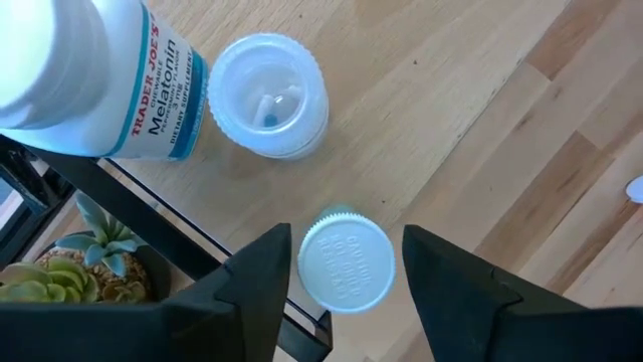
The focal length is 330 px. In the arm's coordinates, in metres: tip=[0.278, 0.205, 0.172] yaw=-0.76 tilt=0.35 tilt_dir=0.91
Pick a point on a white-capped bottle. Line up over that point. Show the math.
White-capped bottle: pixel (346, 262)
Spot straight below the gripper: (354, 240)
Error right in the picture ≈ -0.003 m
Error up in the picture ≈ -0.001 m
Picture right, in the arm's axes = (cos(yaw), sin(yaw)) = (cos(-0.76), sin(-0.76)) = (0.725, -0.689)
Picture up, in the arm's axes = (-sin(yaw), cos(yaw)) = (0.689, 0.725)
Move = error right × picture right + error up × picture up = -0.003 × (0.725, -0.689) + (-0.001) × (0.689, 0.725) = (-0.003, 0.001) m
Goal = tip + move = (0.278, 0.205) + (-0.003, 0.001) = (0.275, 0.206) m
Distance to move = √((-0.003)² + 0.001²) = 0.003 m
Already lined up (within 0.02 m)? 0.003 < 0.02, so yes
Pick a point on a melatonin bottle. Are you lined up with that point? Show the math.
Melatonin bottle: pixel (90, 69)
Spot straight below the gripper: (354, 240)
Error right in the picture ≈ -0.064 m
Error up in the picture ≈ 0.047 m
Picture right, in the arm's axes = (cos(yaw), sin(yaw)) = (cos(-0.76), sin(-0.76)) = (0.725, -0.689)
Picture up, in the arm's axes = (-sin(yaw), cos(yaw)) = (0.689, 0.725)
Move = error right × picture right + error up × picture up = -0.064 × (0.725, -0.689) + 0.047 × (0.689, 0.725) = (-0.014, 0.078) m
Goal = tip + move = (0.278, 0.205) + (-0.014, 0.078) = (0.264, 0.283) m
Distance to move = √((-0.014)² + 0.078²) = 0.079 m
Lined up (within 0.02 m)? 0.079 ≥ 0.02, so no
